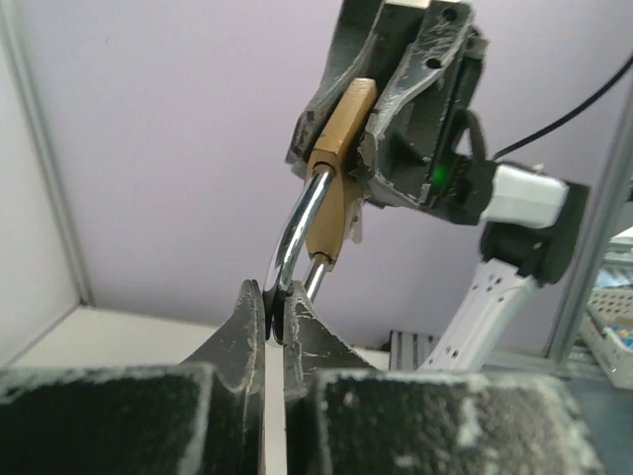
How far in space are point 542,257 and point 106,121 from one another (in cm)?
76.6

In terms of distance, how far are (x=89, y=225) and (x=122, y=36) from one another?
0.411 metres

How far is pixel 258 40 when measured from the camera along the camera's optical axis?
68.5 cm

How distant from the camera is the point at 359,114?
0.511 feet

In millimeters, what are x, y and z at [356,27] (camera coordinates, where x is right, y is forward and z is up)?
(18, 198, 97)

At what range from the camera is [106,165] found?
834 millimetres

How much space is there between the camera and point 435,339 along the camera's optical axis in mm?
861

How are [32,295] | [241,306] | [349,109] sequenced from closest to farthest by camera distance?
[241,306], [349,109], [32,295]

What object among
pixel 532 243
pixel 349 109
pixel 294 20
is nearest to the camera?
pixel 349 109

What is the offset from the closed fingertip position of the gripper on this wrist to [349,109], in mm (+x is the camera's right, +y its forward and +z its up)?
(25, 7, 65)

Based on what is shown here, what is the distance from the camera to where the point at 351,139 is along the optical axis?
0.152m

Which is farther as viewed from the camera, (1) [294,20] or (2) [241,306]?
(1) [294,20]

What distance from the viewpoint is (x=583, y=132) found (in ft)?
2.164

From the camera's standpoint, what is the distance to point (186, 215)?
2.791 ft

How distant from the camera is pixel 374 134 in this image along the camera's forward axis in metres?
0.155

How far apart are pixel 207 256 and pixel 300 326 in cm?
81.8

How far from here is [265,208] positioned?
0.814 meters

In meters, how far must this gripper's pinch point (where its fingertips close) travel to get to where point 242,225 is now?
0.705

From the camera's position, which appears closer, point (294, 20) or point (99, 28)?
point (294, 20)

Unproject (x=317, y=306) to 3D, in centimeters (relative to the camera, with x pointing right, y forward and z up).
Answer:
(0.1, 89.0, -14.3)

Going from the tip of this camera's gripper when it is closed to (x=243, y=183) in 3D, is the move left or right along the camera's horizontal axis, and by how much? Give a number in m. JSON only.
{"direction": "left", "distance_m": 0.126}

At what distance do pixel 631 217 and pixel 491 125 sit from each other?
90.3 cm

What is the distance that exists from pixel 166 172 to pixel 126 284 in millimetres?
314

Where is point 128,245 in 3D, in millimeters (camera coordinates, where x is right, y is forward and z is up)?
(-419, 911, -19)

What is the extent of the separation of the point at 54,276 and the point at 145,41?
21.62 inches

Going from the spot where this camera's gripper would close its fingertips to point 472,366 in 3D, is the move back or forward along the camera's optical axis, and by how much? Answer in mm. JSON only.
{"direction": "forward", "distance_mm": 358}

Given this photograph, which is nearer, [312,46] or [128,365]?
[312,46]
